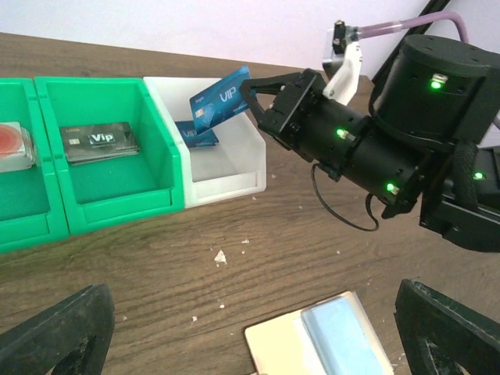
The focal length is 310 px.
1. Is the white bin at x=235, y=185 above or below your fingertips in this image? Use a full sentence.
The white bin at x=235, y=185 appears above the fingertips in the image.
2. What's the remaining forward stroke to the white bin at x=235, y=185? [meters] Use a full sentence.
The approach-axis offset between the TCP and the white bin at x=235, y=185 is 0.29 m.
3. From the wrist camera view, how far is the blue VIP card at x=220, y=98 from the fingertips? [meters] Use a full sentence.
Measured at the fingertips, my distance to the blue VIP card at x=220, y=98 is 0.30 m.
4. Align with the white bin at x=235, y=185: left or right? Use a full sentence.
Relative to the end effector, the white bin at x=235, y=185 falls on the left.
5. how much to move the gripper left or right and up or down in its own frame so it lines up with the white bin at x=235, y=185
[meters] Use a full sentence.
The alignment correction needed for the white bin at x=235, y=185 in gripper coordinates is 0.02 m left and 0.09 m down.
